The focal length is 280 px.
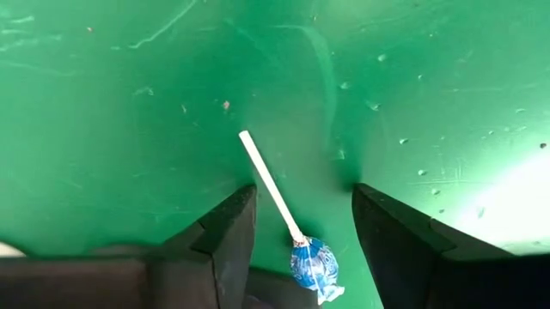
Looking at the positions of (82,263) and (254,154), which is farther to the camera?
(254,154)

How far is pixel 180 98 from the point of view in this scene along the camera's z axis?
0.083m

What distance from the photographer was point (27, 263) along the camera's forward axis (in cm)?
3.5

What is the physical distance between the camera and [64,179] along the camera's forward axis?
0.324ft

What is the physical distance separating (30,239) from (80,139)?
63 millimetres

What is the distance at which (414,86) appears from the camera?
84 millimetres

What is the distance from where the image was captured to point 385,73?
8.1 cm

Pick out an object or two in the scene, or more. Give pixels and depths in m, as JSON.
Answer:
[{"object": "white stick", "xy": [267, 179], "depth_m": 0.102}, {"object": "blue-wrapped lollipop", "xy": [315, 265], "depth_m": 0.112}]

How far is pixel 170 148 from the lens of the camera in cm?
9.3

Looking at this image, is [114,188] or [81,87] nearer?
[81,87]

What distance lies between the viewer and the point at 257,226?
0.117 meters

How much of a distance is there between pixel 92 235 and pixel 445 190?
14.6 centimetres

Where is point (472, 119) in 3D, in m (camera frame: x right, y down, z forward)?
(0.066, -0.012, 0.092)

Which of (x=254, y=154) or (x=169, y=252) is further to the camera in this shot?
(x=254, y=154)

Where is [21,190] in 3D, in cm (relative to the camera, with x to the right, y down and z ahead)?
(-9.2, 1.3, 10.1)

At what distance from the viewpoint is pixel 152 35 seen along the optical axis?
73mm

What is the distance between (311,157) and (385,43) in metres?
0.042

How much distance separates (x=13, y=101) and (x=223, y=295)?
3.25 inches
